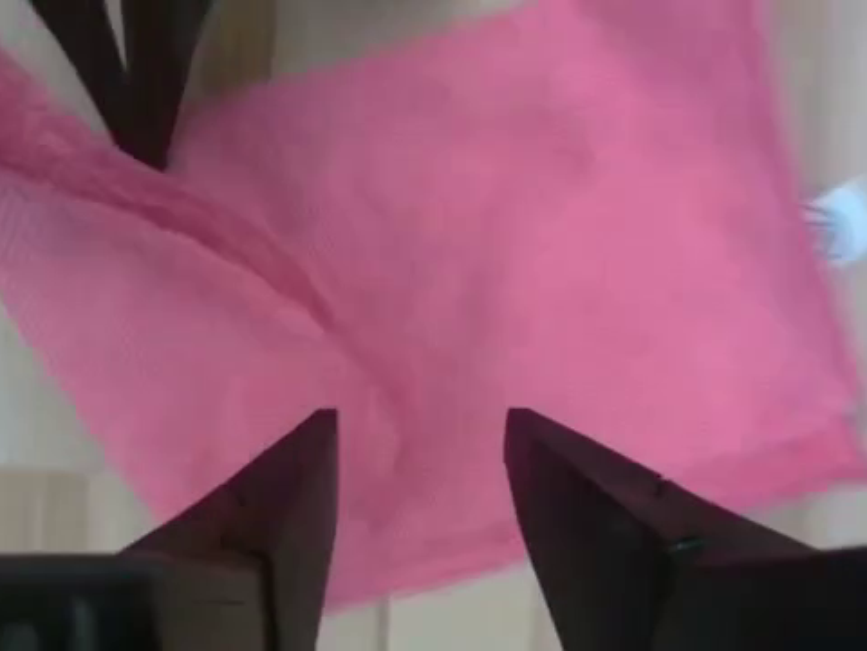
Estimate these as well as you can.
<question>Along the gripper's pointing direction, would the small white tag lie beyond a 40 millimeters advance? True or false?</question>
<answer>True.</answer>
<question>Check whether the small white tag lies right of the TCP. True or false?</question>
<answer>True.</answer>
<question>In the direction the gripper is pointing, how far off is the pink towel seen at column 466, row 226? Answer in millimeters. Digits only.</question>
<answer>78</answer>
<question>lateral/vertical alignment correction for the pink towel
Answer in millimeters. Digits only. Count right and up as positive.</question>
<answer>(19, 23)</answer>
